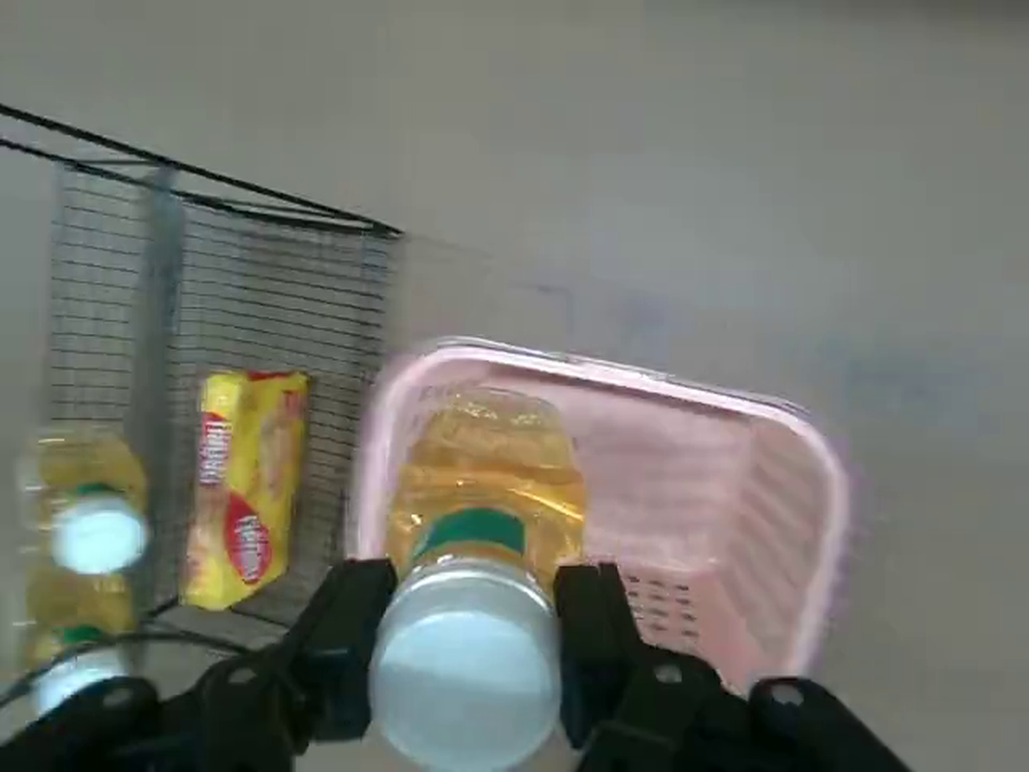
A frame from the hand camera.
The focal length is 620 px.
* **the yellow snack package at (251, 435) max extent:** 201 mm
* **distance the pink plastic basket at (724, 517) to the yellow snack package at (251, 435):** 403 mm
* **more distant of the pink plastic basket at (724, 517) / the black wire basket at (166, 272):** The black wire basket
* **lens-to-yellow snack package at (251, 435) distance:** 520 mm
